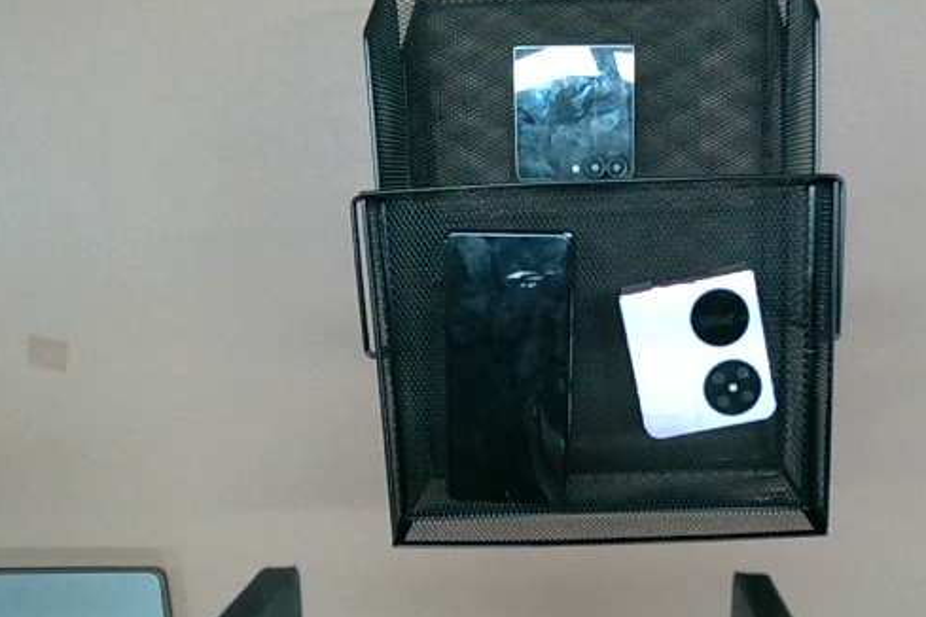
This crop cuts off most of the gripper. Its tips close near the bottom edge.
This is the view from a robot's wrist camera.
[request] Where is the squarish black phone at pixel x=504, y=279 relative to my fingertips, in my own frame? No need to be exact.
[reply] 2 centimeters to the left, 5 centimeters up, 24 centimeters forward
